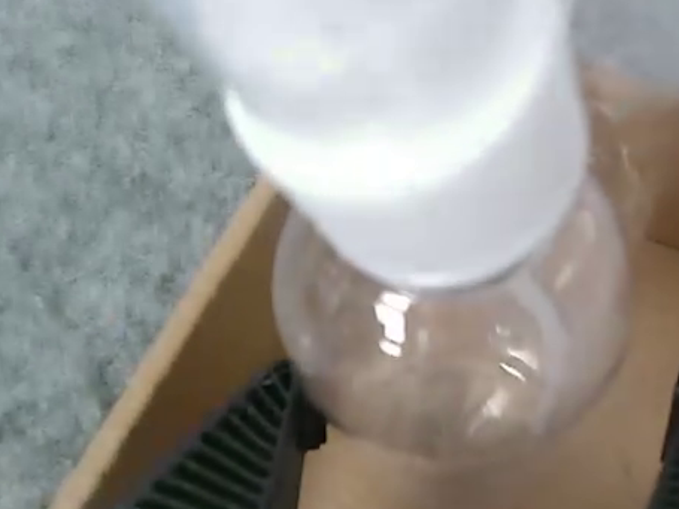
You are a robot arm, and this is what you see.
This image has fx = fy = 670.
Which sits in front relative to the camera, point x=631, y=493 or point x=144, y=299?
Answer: That's point x=631, y=493.
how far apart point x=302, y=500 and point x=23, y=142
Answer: I get 5.6 inches.
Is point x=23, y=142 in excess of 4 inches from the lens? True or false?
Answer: True
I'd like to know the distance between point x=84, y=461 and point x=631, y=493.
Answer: About 4.3 inches.
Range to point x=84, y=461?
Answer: Depth: 4.4 inches.
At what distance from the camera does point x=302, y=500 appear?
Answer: The depth is 6.1 inches.
